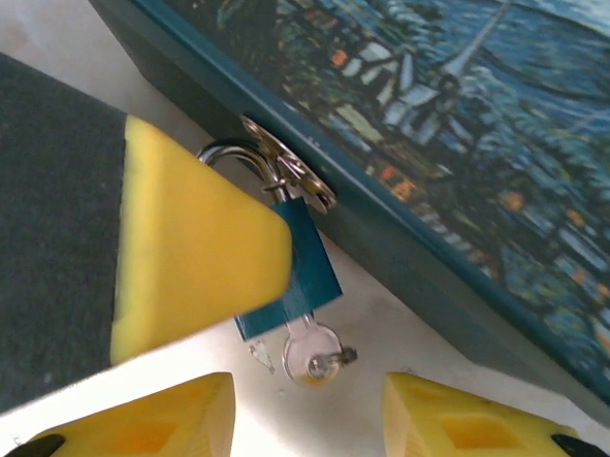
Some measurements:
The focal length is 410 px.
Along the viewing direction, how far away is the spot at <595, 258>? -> It's 6.3 cm away.
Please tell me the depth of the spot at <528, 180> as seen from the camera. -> Estimated at 6.6 cm.
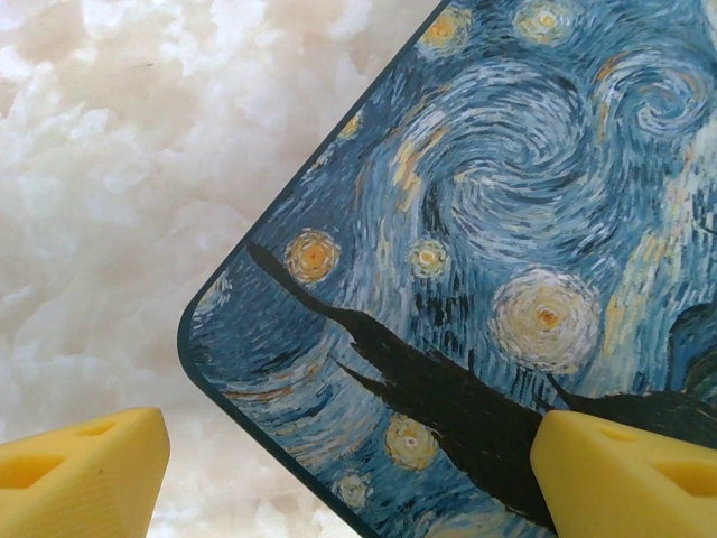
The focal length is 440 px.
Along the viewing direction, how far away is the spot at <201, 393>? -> It's 17.7 cm away.
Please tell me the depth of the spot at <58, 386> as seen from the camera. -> Estimated at 18.4 cm.
